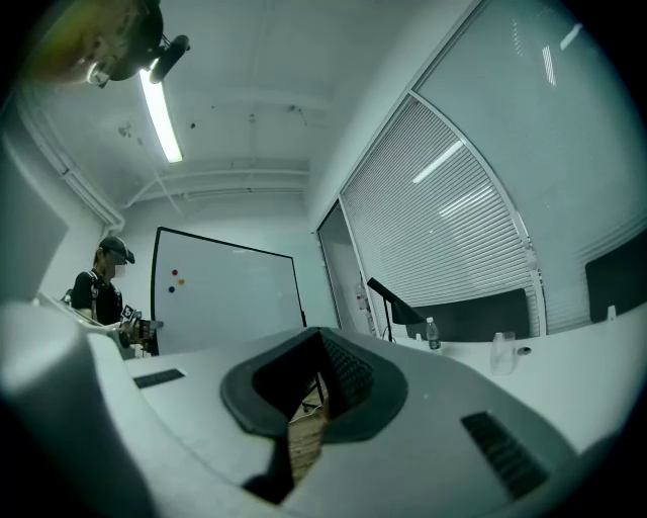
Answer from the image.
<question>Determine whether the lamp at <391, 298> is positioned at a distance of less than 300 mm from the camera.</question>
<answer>No</answer>
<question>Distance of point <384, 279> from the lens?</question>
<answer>Point <384, 279> sits about 1275 mm away.</answer>
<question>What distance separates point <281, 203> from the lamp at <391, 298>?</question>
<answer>roughly 2585 mm</answer>
